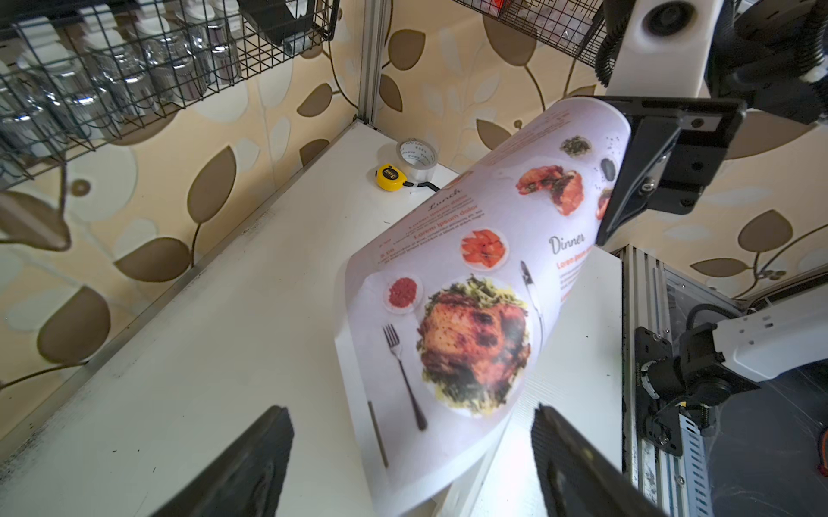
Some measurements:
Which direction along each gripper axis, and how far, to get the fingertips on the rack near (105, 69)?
0.150 metres to the left, then 0.102 metres up, then 0.102 metres forward
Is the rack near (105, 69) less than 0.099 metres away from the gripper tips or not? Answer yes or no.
no
